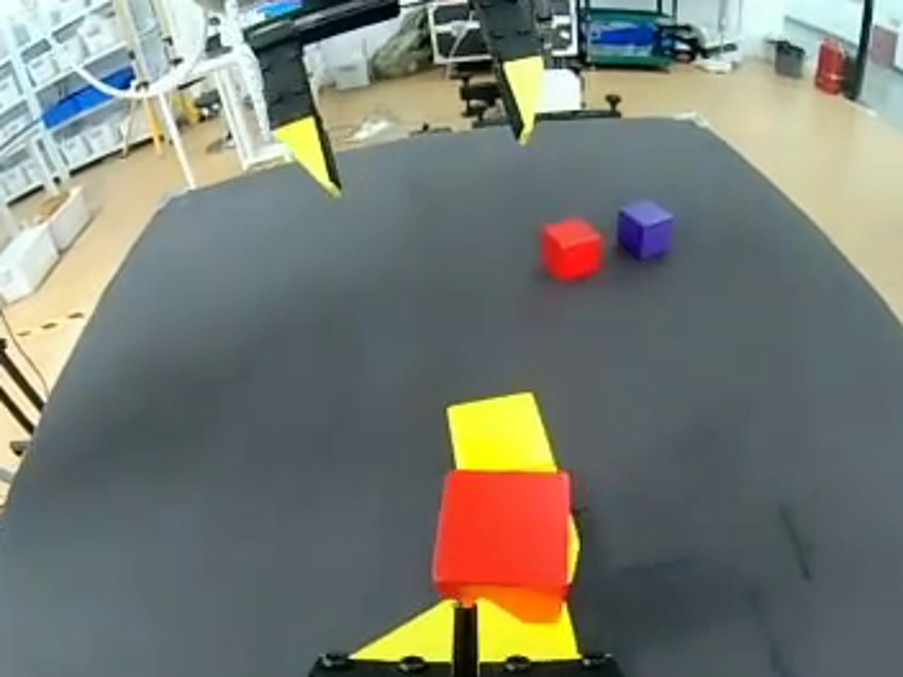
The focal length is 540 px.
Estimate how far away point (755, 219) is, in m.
0.42
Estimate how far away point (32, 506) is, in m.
0.27
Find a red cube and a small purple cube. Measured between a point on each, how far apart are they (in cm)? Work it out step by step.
Red cube: at (506, 519), depth ≈ 12.5 cm
Small purple cube: at (642, 221), depth ≈ 36.4 cm
Difference across the image ≈ 19.4 cm
Depth difference = 36.4 − 12.5 = 23.9 cm
Total distance = √(difference across the image² + depth difference²) = √(19.4² + 23.9²) = 30.8 cm
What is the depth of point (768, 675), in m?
0.19
